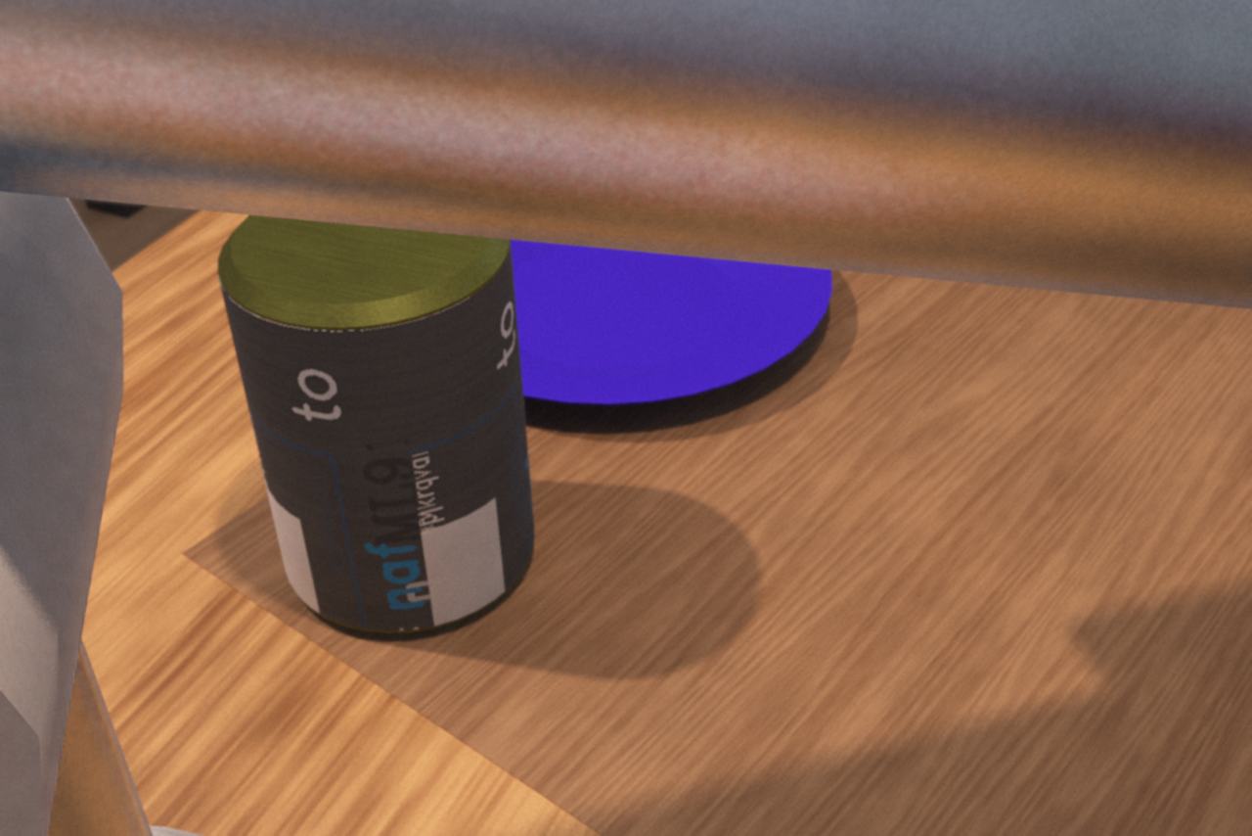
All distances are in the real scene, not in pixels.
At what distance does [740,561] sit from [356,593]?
113 mm

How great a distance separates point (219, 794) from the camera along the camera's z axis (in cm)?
36.4

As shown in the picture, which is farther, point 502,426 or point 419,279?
point 502,426

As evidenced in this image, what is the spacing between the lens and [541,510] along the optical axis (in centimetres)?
44.7

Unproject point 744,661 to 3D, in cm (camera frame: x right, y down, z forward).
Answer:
(3.3, 6.7, 39.5)

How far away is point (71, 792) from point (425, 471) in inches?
6.48

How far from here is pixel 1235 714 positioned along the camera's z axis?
37.6 centimetres

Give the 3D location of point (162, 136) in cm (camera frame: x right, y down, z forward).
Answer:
(-4.8, -2.9, 15.1)

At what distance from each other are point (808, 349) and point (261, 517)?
19.7cm

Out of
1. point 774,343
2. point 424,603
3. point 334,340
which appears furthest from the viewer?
point 774,343

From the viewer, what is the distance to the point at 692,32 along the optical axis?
0.525ft

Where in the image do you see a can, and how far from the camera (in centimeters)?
(384,415), 35.5 centimeters

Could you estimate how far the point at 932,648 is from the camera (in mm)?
397

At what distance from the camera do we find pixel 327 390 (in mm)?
350

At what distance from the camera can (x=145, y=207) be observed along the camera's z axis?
2453 mm

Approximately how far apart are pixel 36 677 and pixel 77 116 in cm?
6.3

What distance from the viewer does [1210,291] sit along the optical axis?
21.7 cm

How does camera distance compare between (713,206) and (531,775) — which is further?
(531,775)
